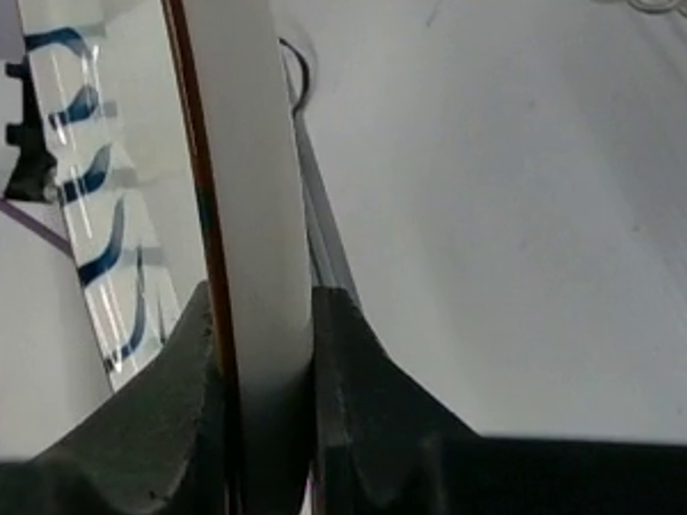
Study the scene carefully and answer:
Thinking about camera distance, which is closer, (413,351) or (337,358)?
(337,358)

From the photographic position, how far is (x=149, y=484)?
0.071 m

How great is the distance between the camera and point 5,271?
92.7 cm

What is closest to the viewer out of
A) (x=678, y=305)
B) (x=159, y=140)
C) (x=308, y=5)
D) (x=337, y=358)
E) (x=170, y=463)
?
(x=170, y=463)

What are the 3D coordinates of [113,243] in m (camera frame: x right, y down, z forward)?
(-0.062, -0.004, 0.241)

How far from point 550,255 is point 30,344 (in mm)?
582

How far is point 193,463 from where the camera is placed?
8.0cm

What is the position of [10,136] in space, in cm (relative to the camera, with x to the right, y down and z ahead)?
(-18.4, -6.7, 48.2)

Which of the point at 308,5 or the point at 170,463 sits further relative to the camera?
the point at 308,5

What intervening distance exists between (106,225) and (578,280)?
0.782 feet

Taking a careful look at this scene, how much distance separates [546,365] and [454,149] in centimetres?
12.5

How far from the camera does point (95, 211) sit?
0.804 feet

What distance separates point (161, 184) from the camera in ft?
0.720

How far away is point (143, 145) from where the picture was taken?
0.224 metres

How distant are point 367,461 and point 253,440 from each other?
0.032 m

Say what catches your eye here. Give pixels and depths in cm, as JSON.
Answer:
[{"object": "plate", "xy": [220, 131], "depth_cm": 9.7}]

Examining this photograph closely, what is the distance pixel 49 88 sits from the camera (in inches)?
9.79

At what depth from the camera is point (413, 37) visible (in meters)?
0.516
